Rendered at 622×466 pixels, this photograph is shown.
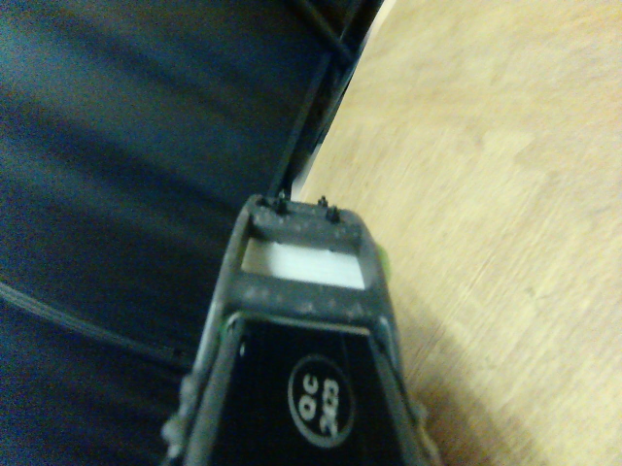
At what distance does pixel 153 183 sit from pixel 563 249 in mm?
648

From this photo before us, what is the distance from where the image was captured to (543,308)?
0.419ft

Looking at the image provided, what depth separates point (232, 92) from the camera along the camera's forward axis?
63.0 cm

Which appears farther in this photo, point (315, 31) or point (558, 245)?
point (315, 31)

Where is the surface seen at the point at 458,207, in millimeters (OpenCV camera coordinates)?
(136, 0, 204)

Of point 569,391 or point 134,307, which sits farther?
point 134,307

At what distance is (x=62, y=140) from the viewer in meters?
0.559

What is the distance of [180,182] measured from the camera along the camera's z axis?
24.85 inches

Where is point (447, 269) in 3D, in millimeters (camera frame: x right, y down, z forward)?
(118, 43, 188)

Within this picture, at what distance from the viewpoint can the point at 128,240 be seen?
61.8 cm

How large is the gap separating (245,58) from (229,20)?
79 mm

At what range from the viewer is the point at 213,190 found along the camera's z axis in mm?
654

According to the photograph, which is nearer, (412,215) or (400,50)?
(412,215)

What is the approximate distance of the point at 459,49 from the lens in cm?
29.3

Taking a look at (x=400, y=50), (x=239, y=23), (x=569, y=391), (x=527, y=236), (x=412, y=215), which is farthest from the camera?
(x=239, y=23)

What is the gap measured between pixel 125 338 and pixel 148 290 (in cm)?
11.8

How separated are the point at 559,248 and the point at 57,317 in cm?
79.8

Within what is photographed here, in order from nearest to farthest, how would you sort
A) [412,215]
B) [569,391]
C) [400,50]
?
1. [569,391]
2. [412,215]
3. [400,50]

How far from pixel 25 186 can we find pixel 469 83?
0.746 m

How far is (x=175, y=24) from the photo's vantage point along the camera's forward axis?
22.61 inches

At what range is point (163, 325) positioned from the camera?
65.5 centimetres

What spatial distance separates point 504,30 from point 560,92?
115mm

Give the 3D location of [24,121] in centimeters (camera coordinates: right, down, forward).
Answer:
(-48.5, -16.4, 53.6)
